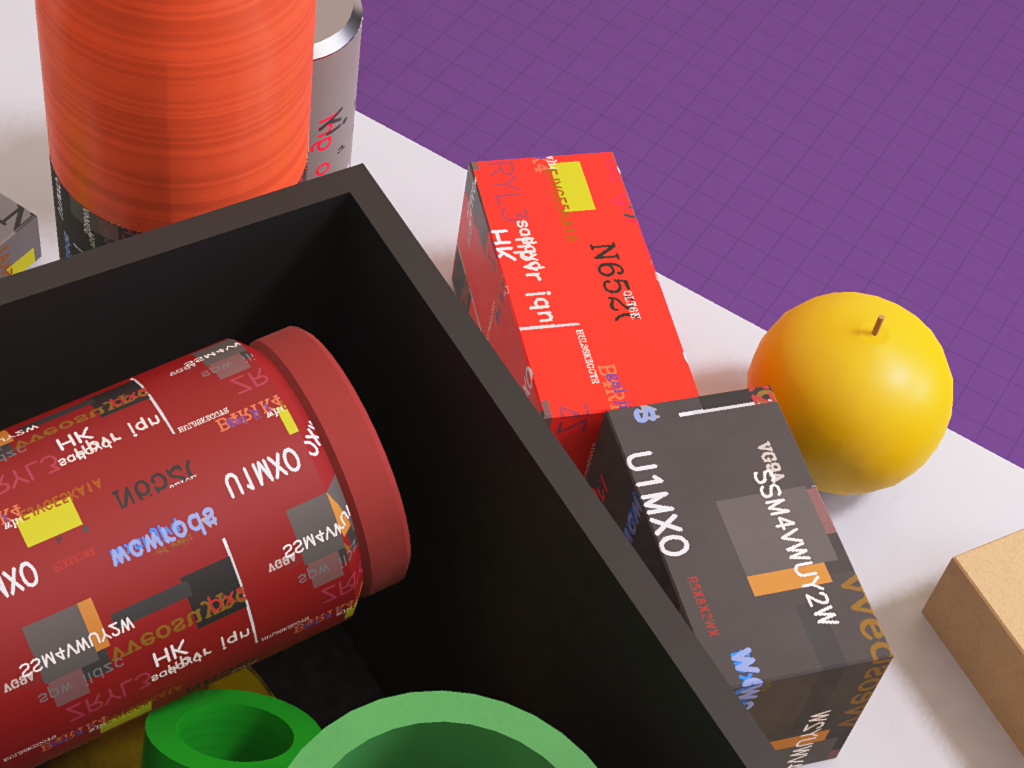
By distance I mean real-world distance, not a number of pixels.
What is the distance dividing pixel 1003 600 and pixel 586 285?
0.656 ft

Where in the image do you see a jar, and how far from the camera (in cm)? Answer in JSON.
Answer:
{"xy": [183, 535], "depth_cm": 47.1}

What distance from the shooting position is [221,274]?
0.544 meters

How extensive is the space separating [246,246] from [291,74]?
2.94 inches

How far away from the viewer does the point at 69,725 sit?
1.557ft

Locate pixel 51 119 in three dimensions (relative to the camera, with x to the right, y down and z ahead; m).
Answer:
(-0.150, -0.086, 0.604)

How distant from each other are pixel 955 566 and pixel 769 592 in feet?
0.339

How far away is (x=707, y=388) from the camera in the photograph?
2.639 ft

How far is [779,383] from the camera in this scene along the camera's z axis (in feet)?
2.415

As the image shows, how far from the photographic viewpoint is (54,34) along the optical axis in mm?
566

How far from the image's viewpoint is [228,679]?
1.938 feet

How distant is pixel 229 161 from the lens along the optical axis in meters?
0.594

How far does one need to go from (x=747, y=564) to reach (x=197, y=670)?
0.773ft

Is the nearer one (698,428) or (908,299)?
(698,428)

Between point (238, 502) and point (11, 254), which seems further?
point (11, 254)

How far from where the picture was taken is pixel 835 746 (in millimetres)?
690

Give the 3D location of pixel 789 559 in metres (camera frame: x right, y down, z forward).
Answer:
(0.098, 0.062, 0.659)
